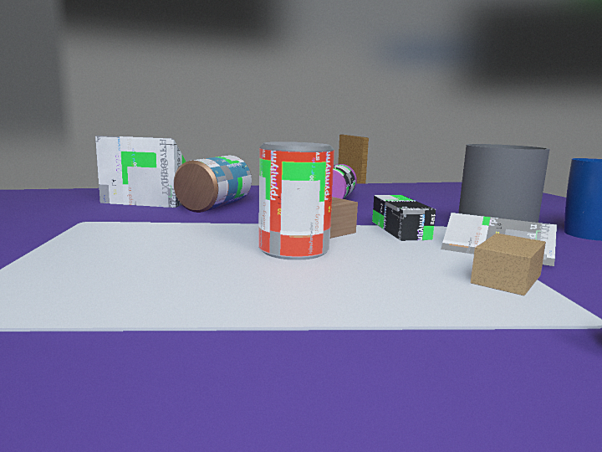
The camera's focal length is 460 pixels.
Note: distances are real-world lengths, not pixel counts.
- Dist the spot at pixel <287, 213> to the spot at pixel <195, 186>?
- 9.9 inches
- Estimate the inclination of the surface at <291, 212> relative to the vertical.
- 0°
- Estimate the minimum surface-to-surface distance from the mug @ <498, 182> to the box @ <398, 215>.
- 1.9 inches
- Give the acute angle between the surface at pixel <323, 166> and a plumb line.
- 0°
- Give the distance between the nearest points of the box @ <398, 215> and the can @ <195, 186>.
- 8.1 inches
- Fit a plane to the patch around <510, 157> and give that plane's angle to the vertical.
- 0°
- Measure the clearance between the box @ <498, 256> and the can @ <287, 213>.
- 5.5 inches
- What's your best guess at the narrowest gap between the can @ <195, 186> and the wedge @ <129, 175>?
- 0.3 inches
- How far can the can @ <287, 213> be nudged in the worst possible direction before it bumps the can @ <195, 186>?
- 6.4 inches
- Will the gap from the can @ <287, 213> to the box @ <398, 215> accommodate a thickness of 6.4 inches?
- nope
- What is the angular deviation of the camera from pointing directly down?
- 76°
